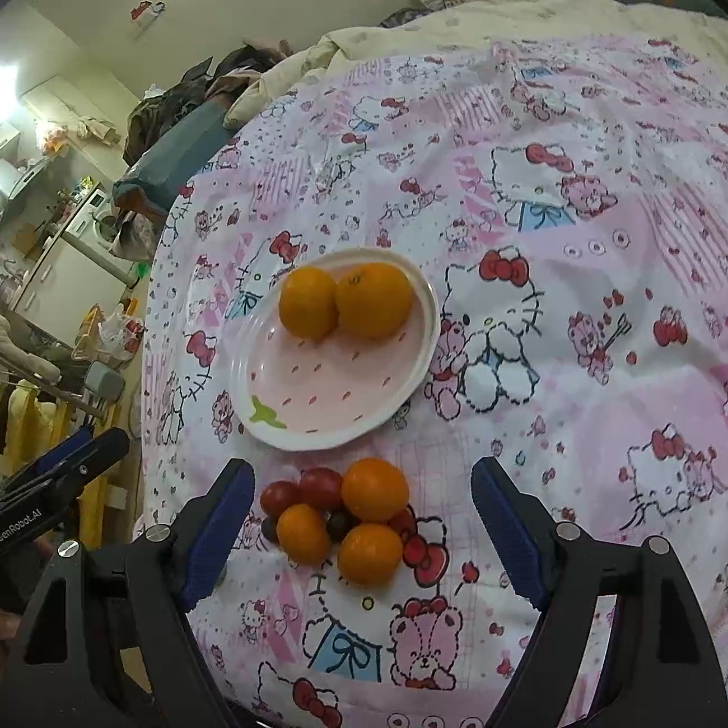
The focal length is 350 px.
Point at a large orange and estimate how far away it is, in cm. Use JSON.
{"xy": [374, 297], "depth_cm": 25.3}
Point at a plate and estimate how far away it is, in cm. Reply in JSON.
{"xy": [299, 395], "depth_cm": 30.0}
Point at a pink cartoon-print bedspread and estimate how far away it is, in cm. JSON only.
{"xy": [607, 220], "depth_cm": 20.7}
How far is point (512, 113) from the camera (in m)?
0.306
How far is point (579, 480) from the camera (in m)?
0.163
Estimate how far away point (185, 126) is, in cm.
52.8
